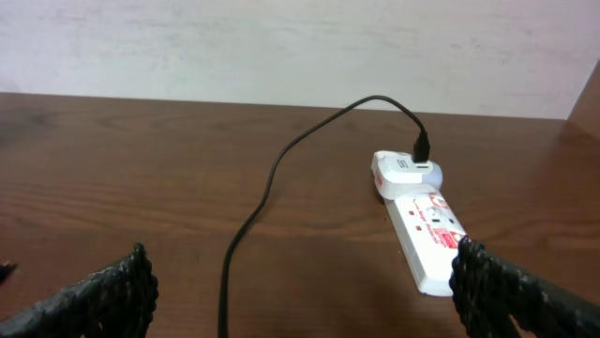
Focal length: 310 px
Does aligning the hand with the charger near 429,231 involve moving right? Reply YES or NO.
YES
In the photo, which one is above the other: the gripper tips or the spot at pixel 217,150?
the spot at pixel 217,150
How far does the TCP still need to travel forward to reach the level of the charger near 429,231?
~17.0 centimetres
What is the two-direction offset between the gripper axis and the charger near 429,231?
12.7 centimetres to the right and 10.6 centimetres down
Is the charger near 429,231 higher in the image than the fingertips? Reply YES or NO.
YES
